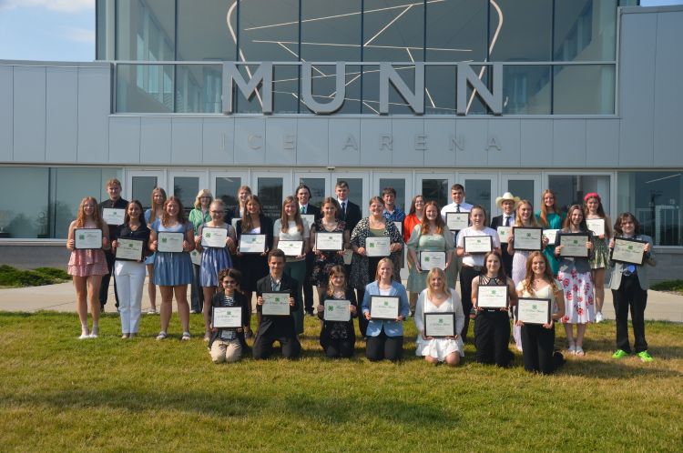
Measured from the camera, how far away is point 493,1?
18.1 meters

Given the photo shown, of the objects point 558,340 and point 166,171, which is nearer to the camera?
point 558,340

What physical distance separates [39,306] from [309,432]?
26.5ft

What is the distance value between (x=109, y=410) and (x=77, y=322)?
459 cm

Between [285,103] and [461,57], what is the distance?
776 centimetres

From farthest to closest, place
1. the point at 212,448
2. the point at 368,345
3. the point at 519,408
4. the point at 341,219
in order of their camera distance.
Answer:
the point at 341,219, the point at 368,345, the point at 519,408, the point at 212,448

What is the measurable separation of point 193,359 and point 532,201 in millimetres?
11153

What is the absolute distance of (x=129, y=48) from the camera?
675 inches

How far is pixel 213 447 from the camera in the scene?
453 cm

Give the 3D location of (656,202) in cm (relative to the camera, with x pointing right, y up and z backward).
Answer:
(794, 61, -1577)

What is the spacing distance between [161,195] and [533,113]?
34.0ft

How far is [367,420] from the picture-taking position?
511 cm

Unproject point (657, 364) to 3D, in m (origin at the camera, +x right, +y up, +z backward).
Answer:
(3.62, -1.58, -7.16)

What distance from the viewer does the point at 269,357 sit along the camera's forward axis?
7258 mm

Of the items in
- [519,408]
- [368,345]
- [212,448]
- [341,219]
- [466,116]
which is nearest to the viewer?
[212,448]

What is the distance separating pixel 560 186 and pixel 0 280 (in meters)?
13.6

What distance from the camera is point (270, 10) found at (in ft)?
62.0

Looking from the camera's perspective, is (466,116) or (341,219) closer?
(341,219)

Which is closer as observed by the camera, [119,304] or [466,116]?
[119,304]

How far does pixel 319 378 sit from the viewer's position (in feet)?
20.9

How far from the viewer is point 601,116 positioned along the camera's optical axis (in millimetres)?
15570

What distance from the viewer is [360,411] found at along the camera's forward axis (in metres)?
5.32

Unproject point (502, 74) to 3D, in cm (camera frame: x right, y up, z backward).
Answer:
(405, 384, -1574)
